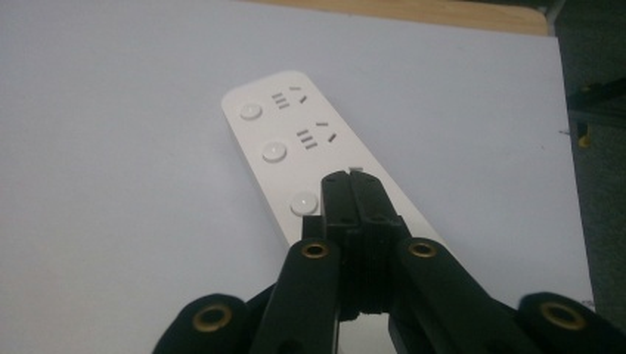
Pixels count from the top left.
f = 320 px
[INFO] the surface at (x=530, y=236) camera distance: 188 mm
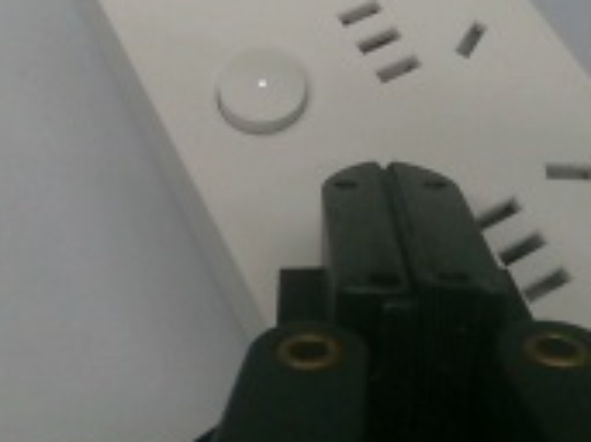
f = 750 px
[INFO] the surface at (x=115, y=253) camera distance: 144 mm
